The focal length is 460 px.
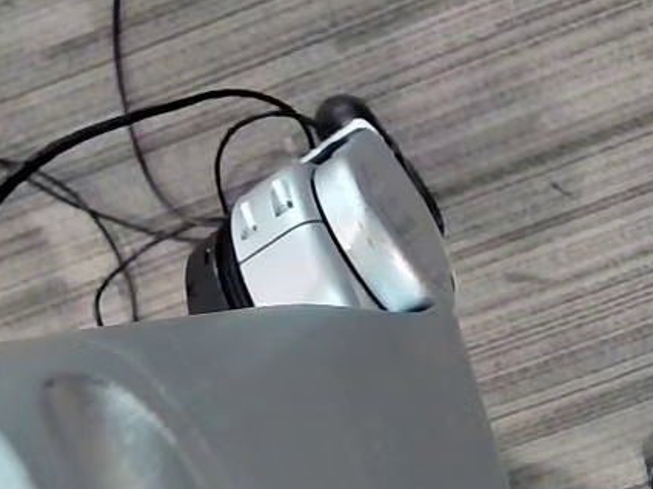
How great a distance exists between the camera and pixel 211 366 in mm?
106

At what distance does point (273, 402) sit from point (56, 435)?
7.7cm

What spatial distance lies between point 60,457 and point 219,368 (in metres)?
0.051

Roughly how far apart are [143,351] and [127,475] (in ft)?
0.074

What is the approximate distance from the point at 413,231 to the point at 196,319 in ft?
0.529

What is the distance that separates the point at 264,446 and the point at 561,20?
55.9 centimetres

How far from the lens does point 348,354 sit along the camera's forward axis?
0.178 metres

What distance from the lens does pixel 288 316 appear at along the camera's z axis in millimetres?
178

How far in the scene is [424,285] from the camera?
241 millimetres

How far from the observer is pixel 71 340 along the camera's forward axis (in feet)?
0.264

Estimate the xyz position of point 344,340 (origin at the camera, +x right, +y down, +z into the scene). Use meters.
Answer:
(0.006, 0.036, 0.183)

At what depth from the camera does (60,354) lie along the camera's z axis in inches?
2.91

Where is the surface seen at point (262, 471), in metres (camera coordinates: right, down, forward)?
(-0.016, 0.057, 0.120)

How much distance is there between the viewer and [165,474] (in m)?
0.073

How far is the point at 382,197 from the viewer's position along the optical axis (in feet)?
0.820

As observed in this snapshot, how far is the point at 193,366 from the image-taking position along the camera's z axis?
96mm

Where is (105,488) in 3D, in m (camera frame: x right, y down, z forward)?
(-0.031, 0.034, 0.064)
